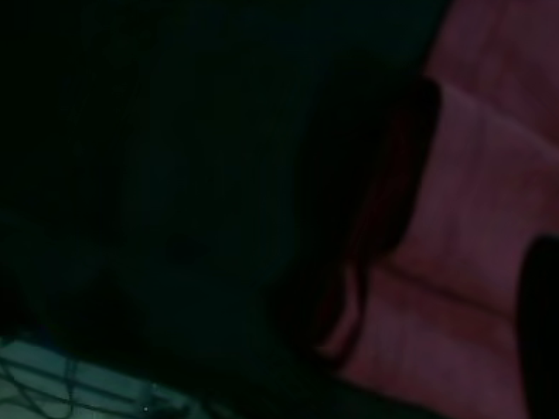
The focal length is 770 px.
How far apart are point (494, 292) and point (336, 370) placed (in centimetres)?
4.9

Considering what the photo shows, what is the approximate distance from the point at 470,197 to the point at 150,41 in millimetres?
89

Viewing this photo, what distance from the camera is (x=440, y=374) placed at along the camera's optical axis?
20.8cm

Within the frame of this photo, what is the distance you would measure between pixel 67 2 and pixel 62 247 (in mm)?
54

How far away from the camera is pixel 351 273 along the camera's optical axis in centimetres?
19.9

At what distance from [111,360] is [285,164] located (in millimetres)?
66

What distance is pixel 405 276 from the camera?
0.658 feet

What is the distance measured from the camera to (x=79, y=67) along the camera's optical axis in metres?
0.179

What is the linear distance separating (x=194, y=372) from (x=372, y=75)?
0.090m

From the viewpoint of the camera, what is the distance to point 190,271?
0.623ft

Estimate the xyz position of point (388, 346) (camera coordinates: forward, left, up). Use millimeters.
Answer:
(199, -28, -36)

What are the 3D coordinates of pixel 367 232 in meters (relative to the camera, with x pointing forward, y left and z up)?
(0.200, -0.022, -0.007)

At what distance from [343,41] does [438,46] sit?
0.089 feet

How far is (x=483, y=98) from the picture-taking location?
0.217 metres

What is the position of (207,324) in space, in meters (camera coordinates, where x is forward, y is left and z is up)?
(0.192, 0.018, -0.029)

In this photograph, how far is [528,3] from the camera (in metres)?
0.223

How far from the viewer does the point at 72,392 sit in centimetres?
87.8

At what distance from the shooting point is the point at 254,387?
19.9 centimetres
